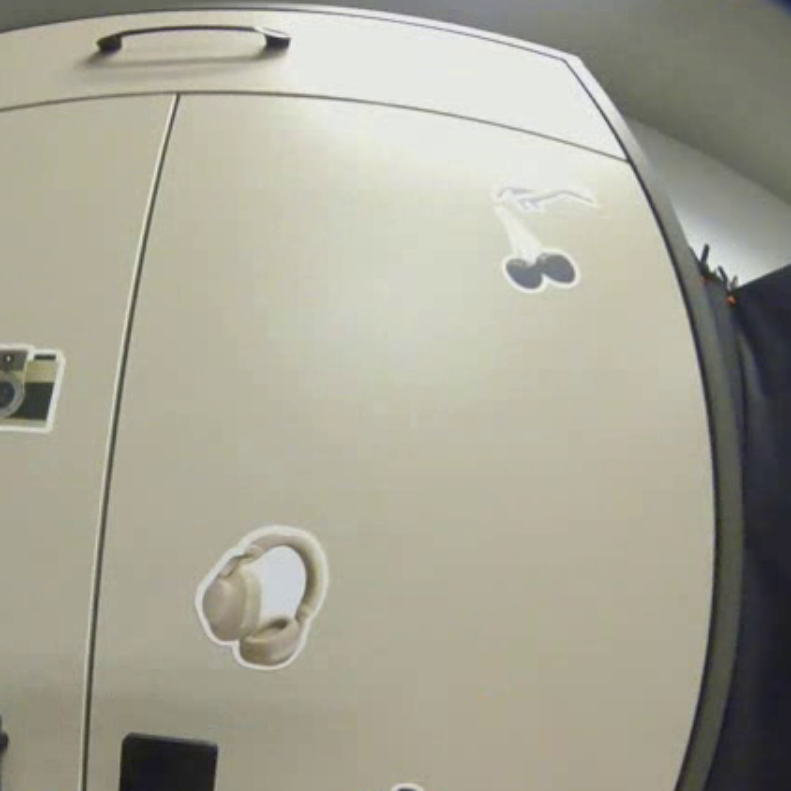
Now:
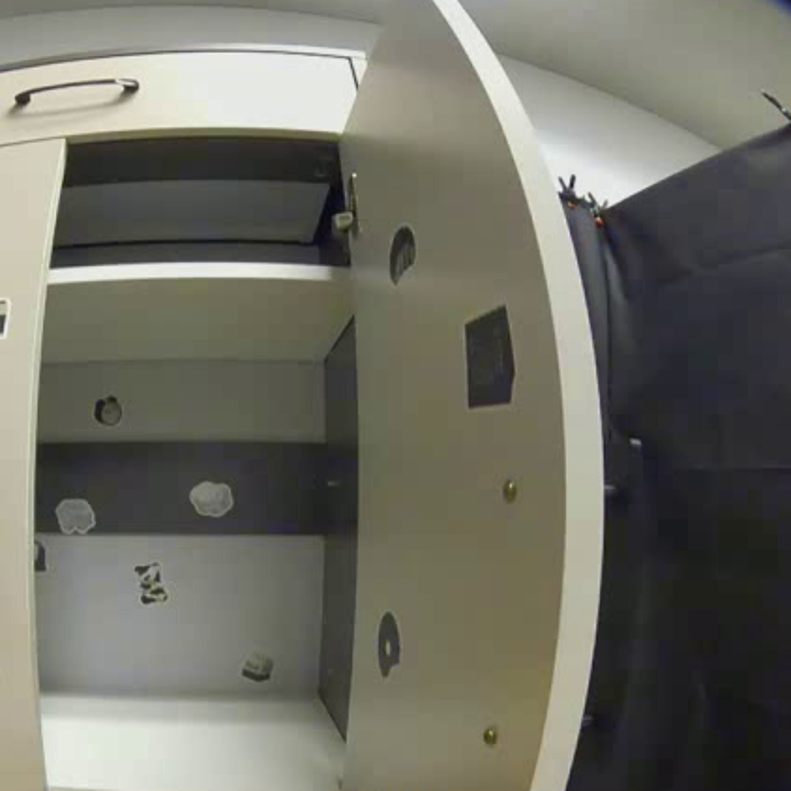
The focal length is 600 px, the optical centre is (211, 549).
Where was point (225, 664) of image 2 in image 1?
hidden
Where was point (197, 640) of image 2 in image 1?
hidden
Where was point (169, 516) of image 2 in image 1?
hidden
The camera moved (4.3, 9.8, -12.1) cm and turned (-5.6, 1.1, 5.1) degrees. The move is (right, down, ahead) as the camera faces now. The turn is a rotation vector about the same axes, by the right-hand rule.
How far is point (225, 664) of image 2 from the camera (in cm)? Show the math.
In image 1: hidden, so can't triangulate
Depth ≈ 67.7 cm
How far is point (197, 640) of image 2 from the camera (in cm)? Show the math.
In image 1: hidden, so can't triangulate
Depth ≈ 67.5 cm
